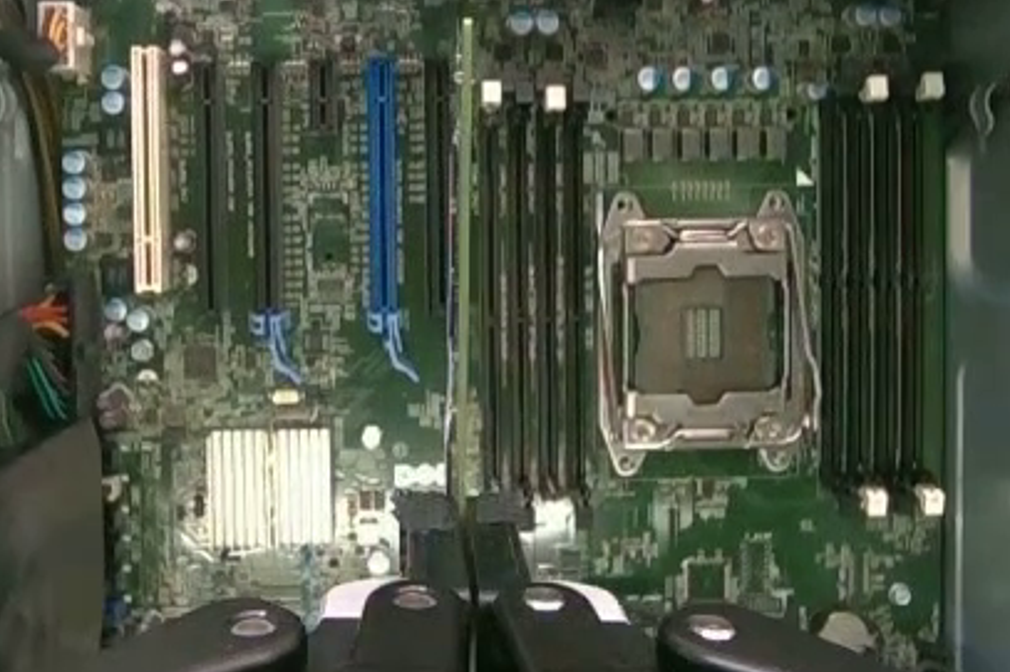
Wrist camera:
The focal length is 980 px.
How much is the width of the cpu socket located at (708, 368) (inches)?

3.0 inches

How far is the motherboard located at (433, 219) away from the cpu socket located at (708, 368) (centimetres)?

11.4 centimetres

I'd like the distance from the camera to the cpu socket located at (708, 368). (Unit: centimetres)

35.5 centimetres

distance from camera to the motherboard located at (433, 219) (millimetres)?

349 millimetres

